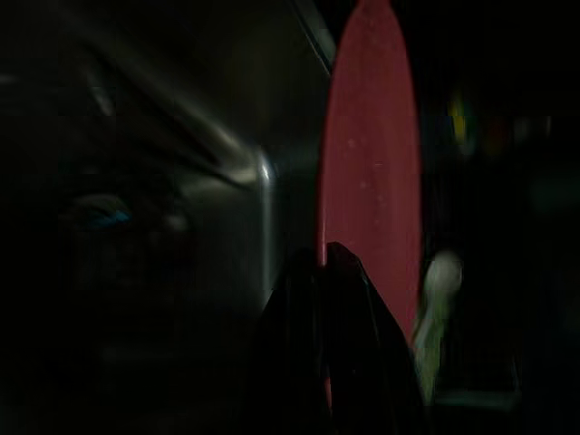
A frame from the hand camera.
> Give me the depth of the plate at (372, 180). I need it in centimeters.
18.7 cm.
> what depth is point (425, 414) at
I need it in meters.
0.061 m.
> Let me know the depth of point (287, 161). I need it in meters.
0.590 m.
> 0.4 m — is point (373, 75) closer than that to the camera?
Yes.
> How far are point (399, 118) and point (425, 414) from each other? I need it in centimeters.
18.1 cm.
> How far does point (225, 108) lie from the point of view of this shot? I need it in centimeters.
49.7 cm.
